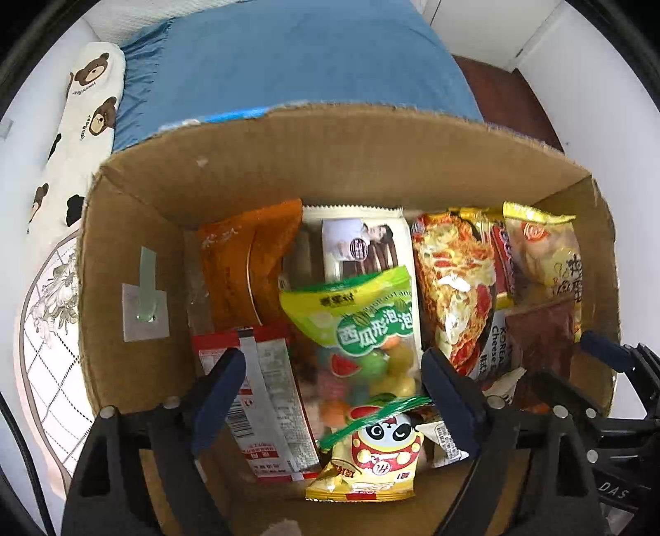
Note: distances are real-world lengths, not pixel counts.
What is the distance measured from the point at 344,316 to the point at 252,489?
0.580ft

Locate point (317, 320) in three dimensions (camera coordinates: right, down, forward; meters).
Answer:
(-0.007, 0.020, 0.123)

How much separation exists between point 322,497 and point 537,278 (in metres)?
0.22

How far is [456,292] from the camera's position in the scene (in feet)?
0.50

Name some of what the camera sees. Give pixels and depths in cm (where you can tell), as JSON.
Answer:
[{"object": "cardboard box", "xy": [136, 231], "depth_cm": 10.4}, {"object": "red-and-silver pack", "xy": [264, 400], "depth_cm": 13.7}, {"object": "blue bedspread", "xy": [297, 58]}, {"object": "bear-print pillow", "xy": [83, 120]}, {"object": "white biscuit pack", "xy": [359, 243], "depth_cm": 15.2}, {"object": "panda bag", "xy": [384, 450], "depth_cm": 13.0}]

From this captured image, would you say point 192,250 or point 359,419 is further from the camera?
point 192,250

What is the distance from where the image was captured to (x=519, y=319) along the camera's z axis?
135mm

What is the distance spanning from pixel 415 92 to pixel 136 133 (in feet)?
2.67

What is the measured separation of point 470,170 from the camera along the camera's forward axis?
124 millimetres

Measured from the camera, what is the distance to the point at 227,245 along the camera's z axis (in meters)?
0.14

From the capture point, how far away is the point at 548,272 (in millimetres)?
132

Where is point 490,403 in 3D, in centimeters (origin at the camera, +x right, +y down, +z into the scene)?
(5.5, 4.3, 6.8)

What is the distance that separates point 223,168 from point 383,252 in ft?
0.34

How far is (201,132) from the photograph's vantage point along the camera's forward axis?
77mm

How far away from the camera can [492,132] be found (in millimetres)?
91

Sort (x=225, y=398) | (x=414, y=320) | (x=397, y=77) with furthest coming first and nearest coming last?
(x=397, y=77) → (x=414, y=320) → (x=225, y=398)

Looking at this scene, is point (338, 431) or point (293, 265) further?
point (293, 265)

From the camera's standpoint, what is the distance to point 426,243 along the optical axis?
6.27 inches
